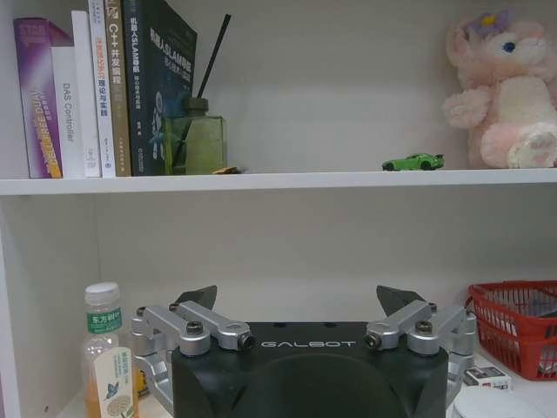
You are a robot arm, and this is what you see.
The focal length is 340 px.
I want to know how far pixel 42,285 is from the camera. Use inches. 19 in
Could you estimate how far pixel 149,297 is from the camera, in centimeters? 66 cm
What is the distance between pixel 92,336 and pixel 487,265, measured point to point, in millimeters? 725 mm
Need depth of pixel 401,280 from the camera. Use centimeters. 70 cm
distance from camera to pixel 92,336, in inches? 17 in
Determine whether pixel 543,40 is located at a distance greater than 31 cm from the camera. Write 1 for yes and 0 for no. 1
